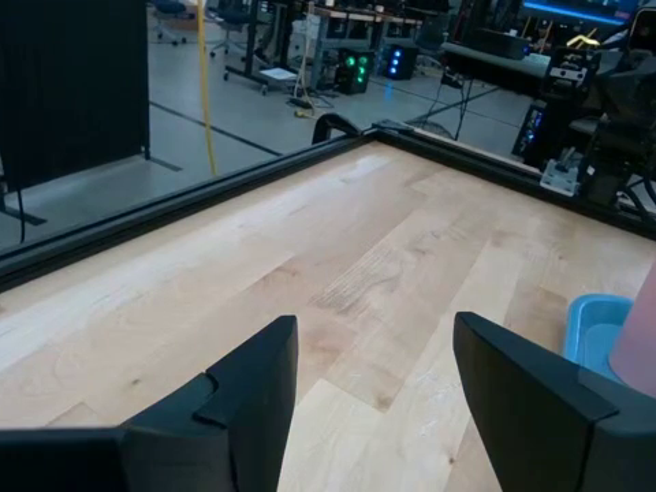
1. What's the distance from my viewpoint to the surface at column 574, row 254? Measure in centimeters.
55.7 cm.
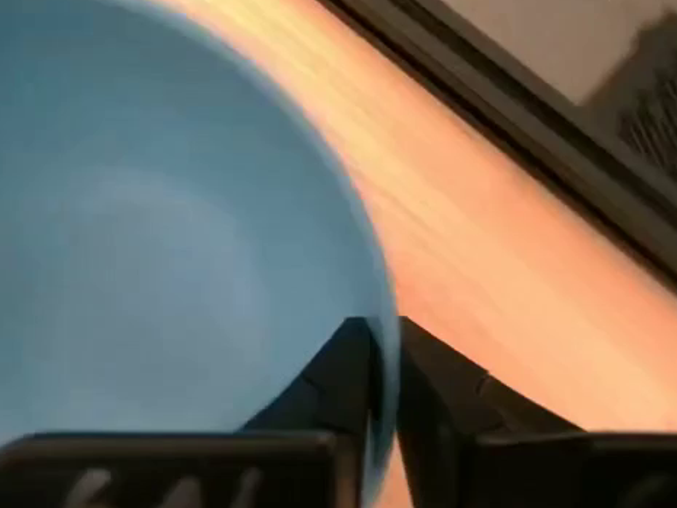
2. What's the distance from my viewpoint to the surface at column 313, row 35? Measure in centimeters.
18.9 cm.
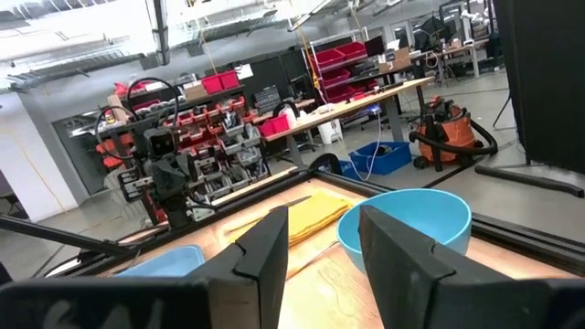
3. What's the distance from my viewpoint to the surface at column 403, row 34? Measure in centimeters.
482.0 cm.
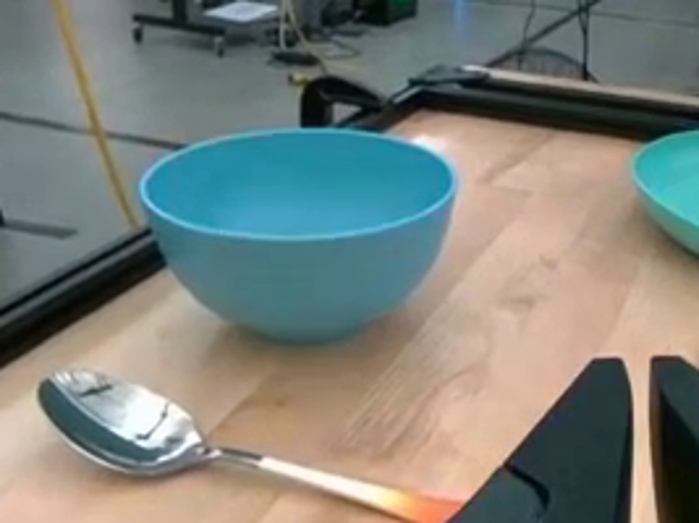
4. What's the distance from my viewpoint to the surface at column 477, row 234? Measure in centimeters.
56.7 cm.
